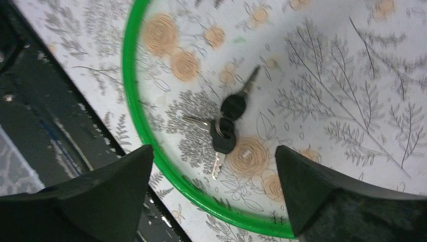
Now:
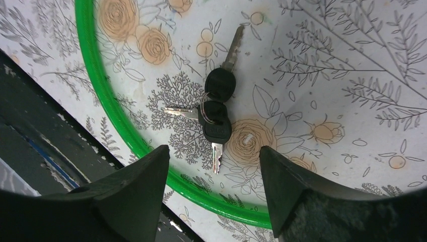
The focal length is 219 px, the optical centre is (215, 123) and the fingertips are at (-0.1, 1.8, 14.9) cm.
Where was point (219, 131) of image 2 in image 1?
[226, 143]
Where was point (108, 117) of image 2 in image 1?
[128, 115]
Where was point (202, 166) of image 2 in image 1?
[202, 171]
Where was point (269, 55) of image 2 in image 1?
[275, 92]
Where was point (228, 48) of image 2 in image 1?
[245, 80]
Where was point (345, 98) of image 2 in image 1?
[325, 134]
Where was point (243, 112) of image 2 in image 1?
[246, 132]
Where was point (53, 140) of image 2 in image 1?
[67, 126]
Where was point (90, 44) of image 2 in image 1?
[130, 52]
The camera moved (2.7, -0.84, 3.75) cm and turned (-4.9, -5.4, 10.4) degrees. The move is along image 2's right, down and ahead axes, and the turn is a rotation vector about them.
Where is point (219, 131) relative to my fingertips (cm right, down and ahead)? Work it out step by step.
Same point in image 1: (226, 143)
Lens distortion: small
Corrected for the turn = (226, 143) rotated by (4.9, 5.4, -10.4) degrees = (248, 120)
Shift in x = 248 - 219 = 29 px
Pixels from centre = 248 - 215 = 33 px
Depth = (focal length · move right - pixels from centre · move ahead) / shift = (219 · 2.7 - 33 · 3.75) / 29 = (591.3 - 123.75) / 29 = 467.55 / 29 = 16.1 cm
Right of the camera = (x - centre x) · depth / focal length = (219 - 215) · 16.1 / 219 = 0.3 cm
Down from the camera = (y - centre y) · depth / focal length = (131 - 123) · 16.1 / 219 = 0.6 cm
Offset = (right, down, depth) - fingertips = (0.3, 0.6, 16.1) - (-0.1, 1.8, 14.9) = (0.4, -1.2, 1.2) cm
Would the fingertips close on that exact spot? no
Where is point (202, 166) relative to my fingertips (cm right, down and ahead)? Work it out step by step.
Same point in image 1: (202, 171)
Lens distortion: small
Corrected for the turn = (202, 171) rotated by (4.9, 5.4, -10.4) degrees = (230, 151)
Shift in x = 230 - 202 = 28 px
Pixels from centre = 230 - 215 = 15 px
Depth = (focal length · move right - pixels from centre · move ahead) / shift = (219 · 2.7 - 15 · 3.75) / 28 = (591.3 - 56.25) / 28 = 535.05 / 28 = 19.1 cm
Right of the camera = (x - centre x) · depth / focal length = (202 - 215) · 19.1 / 219 = -1.1 cm
Down from the camera = (y - centre y) · depth / focal length = (166 - 123) · 19.1 / 219 = 3.8 cm
Offset = (right, down, depth) - fingertips = (-1.1, 3.8, 19.1) - (-0.1, 1.8, 14.9) = (-1.0, 2.0, 4.2) cm
Would the fingertips close on that exact spot? no
